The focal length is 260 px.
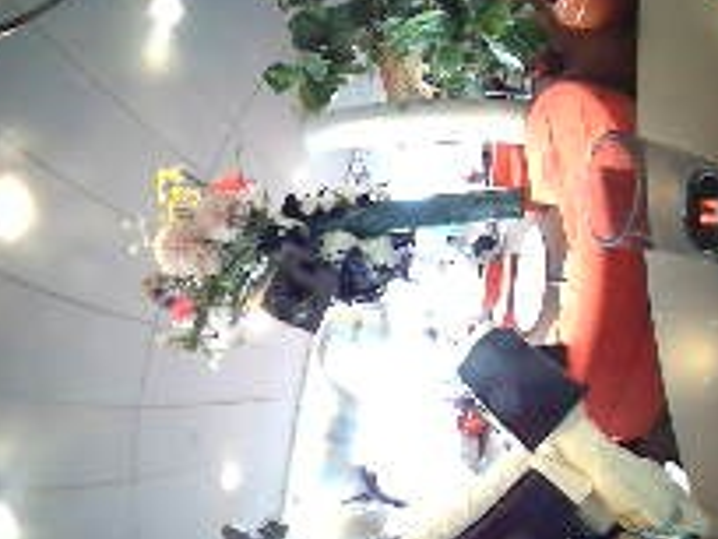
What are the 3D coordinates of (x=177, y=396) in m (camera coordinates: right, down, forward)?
(-1.382, 0.943, 1.629)

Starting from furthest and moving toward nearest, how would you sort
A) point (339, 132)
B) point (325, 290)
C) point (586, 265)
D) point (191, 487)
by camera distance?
1. point (339, 132)
2. point (191, 487)
3. point (586, 265)
4. point (325, 290)

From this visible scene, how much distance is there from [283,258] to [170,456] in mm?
2325

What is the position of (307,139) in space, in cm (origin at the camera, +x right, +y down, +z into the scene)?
(-66.2, -171.0, 325.9)

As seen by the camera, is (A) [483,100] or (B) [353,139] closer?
(A) [483,100]

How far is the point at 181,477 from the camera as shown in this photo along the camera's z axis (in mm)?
1486

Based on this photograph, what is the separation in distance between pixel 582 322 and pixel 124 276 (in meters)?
2.407

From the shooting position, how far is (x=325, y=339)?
0.514 m

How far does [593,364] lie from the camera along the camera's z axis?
28.41 inches

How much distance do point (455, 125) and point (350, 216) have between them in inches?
117.61

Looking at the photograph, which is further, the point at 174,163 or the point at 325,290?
the point at 174,163

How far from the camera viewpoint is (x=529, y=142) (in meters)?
2.075

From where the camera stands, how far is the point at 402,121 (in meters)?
2.782

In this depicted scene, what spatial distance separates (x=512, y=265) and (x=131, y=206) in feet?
11.225

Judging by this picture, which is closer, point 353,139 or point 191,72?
point 191,72

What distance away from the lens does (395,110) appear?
2.778 metres

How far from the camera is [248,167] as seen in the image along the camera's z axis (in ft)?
7.886

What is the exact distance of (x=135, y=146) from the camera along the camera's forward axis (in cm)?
136.0

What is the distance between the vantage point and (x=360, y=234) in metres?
0.274

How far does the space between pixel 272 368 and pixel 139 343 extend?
1545mm

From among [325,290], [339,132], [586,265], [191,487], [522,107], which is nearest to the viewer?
[325,290]

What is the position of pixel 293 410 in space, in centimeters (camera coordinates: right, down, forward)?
(-82.8, 177.4, 303.4)

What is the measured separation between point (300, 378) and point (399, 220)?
338.8 centimetres
